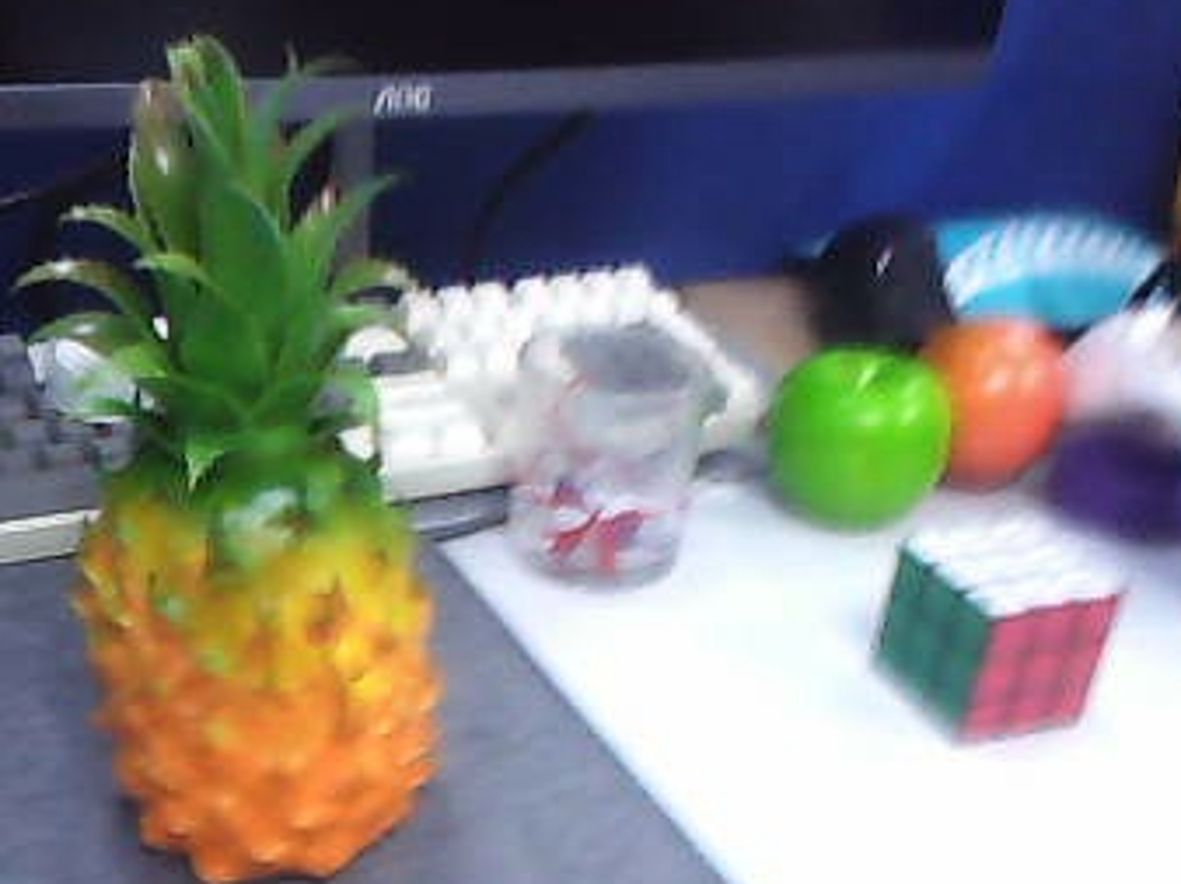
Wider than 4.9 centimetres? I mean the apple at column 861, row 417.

yes

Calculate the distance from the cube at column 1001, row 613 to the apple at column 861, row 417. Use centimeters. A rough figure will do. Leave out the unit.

16

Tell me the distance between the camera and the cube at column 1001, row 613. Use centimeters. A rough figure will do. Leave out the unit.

55

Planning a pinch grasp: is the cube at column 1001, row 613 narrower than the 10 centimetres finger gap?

yes

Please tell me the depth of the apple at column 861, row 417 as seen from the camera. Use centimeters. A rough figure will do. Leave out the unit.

68

